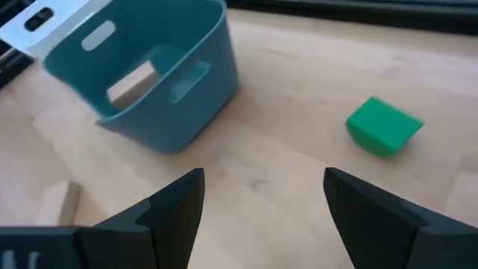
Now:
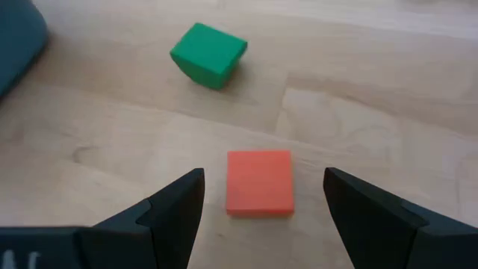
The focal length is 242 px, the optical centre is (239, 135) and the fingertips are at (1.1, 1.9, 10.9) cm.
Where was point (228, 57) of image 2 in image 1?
[403, 135]
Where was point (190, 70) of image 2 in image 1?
[360, 138]
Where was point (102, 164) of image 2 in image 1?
[273, 197]
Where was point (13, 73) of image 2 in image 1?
[214, 111]
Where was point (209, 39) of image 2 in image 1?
[384, 115]
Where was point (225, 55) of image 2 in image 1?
[400, 132]
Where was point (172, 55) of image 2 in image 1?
[348, 123]
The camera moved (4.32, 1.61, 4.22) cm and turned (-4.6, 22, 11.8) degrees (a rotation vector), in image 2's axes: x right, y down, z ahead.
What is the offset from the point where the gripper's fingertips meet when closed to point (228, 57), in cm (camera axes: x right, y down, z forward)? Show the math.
Match in image 1: (403, 135)
Lens distortion: small
With the camera's turn undone = (403, 135) rotated by (4.6, -22, -11.8) degrees = (288, 97)
Shift in x = 288 - 228 = 60 px
Pixels from centre = 288 - 239 = 49 px
Depth = (focal length * move right - pixels from centre * move ahead) / shift = (242 * 4.32 - 49 * 4.22) / 60 = (1045.44 - 206.78) / 60 = 838.66 / 60 = 14.0 cm
Right of the camera = (x - centre x) * depth / focal length = (228 - 239) * 14.0 / 242 = -0.6 cm
Down from the camera = (y - centre y) * depth / focal length = (57 - 135) * 14.0 / 242 = -4.5 cm
Offset = (right, down, depth) - fingertips = (-0.6, -4.5, 14.0) - (1.1, 1.9, 10.9) = (-1.7, -6.4, 3.1) cm
Is that point where the fingertips would close? no
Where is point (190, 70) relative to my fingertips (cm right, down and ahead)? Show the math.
Match in image 1: (360, 138)
Lens distortion: small
With the camera's turn undone = (360, 138) rotated by (4.6, -22, -11.8) degrees = (256, 106)
Shift in x = 256 - 190 = 66 px
Pixels from centre = 256 - 239 = 17 px
Depth = (focal length * move right - pixels from centre * move ahead) / shift = (242 * 4.32 - 17 * 4.22) / 66 = (1045.44 - 71.74) / 66 = 973.7 / 66 = 14.8 cm
Right of the camera = (x - centre x) * depth / focal length = (190 - 239) * 14.8 / 242 = -3.0 cm
Down from the camera = (y - centre y) * depth / focal length = (70 - 135) * 14.8 / 242 = -4.0 cm
Offset = (right, down, depth) - fingertips = (-3.0, -4.0, 14.8) - (1.1, 1.9, 10.9) = (-4.1, -5.9, 3.9) cm
Is that point where the fingertips would close? no
